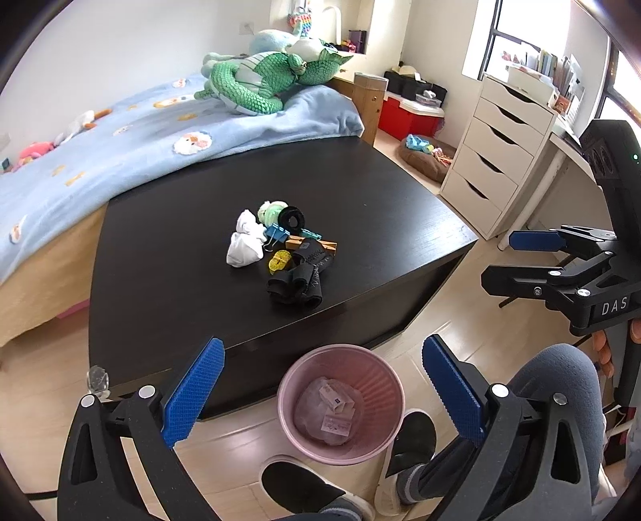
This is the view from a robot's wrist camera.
Question: I'd like to know the distance between the spot at pixel (453,399) and the spot at pixel (276,417). Answer in inches.
Answer: 21.4 inches.

Question: Range to the spot at pixel (453,399) (inches)?
Answer: 2.9 inches.

Question: How far does the spot at pixel (276,417) lie from the point of view of this shot (inches)?
Answer: 19.7 inches.

Question: Give me the range from the camera to the spot at pixel (402,201). Answer in inches.
Answer: 15.3 inches.

Question: How far does the spot at pixel (158,206) lie from the point of view of this shot (inches)?
Answer: 13.1 inches.

Question: Distance of the spot at pixel (244,104) from the lens (inches)?
Answer: 17.0 inches.

